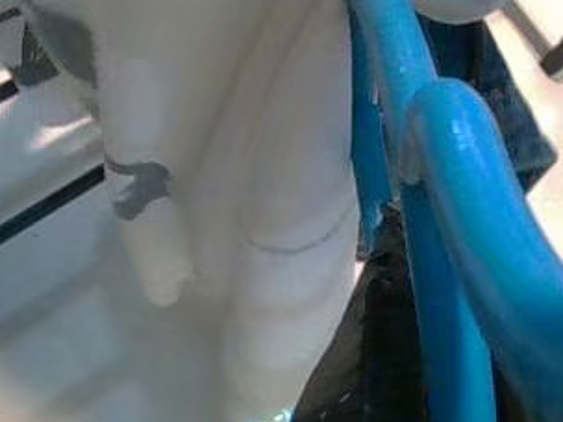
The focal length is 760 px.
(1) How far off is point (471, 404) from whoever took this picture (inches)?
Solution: 2.7 inches
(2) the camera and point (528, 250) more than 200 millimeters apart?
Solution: no
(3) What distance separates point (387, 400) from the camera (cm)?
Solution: 7.3 centimeters
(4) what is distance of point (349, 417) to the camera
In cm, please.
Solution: 7.3 centimeters
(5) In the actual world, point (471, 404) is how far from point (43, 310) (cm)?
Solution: 75.2 centimeters
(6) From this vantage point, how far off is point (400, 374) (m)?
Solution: 0.075 meters
